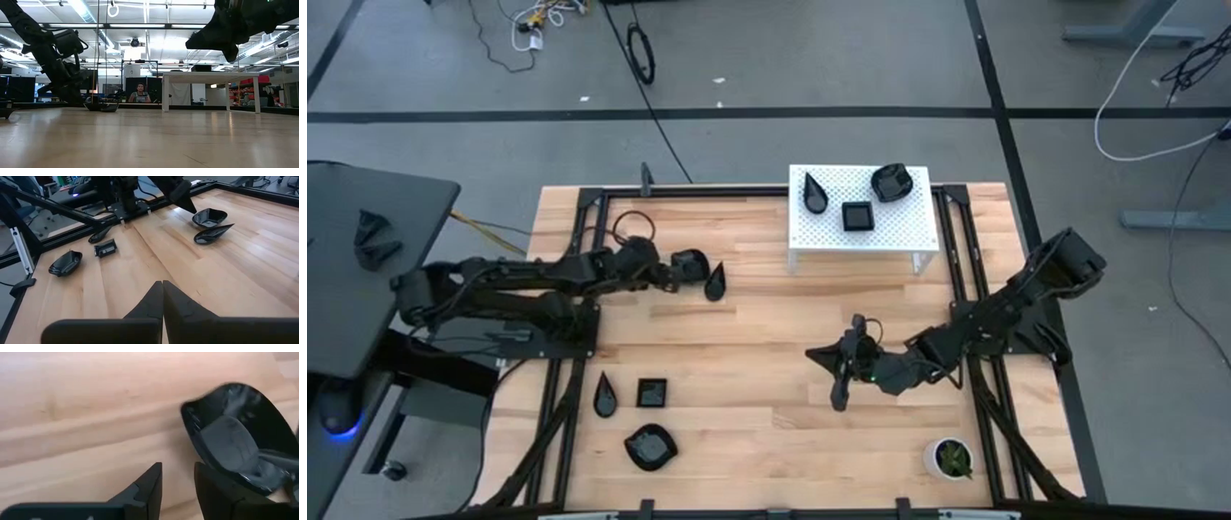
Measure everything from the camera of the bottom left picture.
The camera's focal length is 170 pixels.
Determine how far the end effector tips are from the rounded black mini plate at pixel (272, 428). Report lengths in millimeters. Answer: The rounded black mini plate at pixel (272, 428) lies roughly 84 millimetres from the fingertips.
